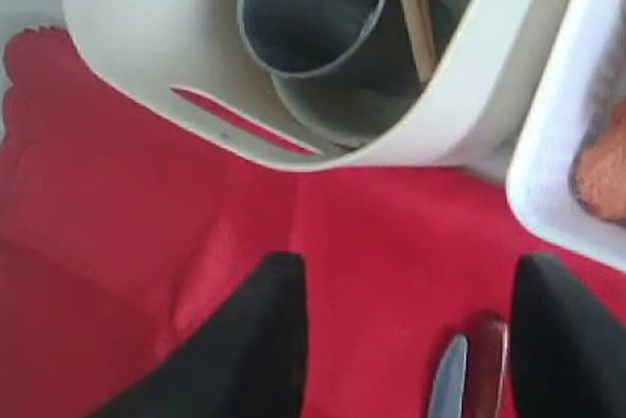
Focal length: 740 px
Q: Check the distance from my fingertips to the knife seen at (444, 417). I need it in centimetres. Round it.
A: 26 centimetres.
